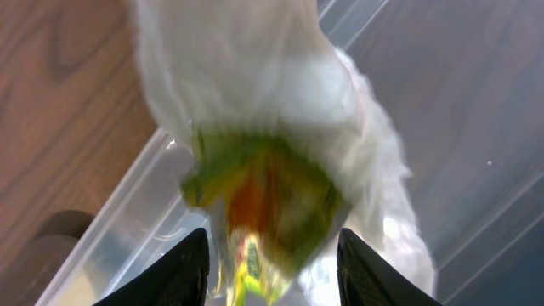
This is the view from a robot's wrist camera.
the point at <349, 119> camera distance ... 15 centimeters
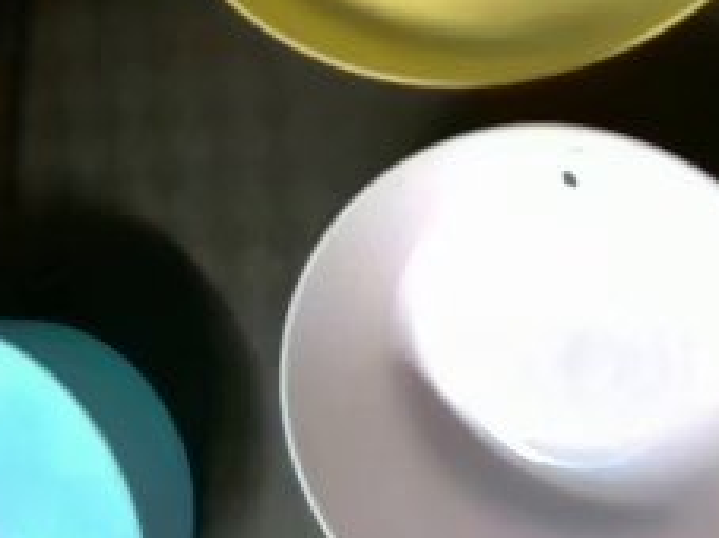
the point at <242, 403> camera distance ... 30 centimeters
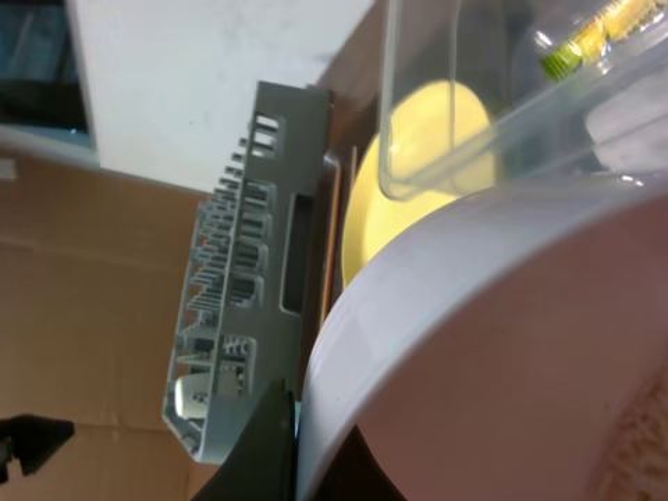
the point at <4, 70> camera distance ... 87 centimeters
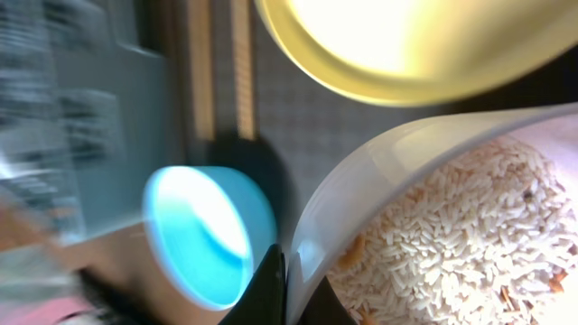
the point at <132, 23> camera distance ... 26 centimeters
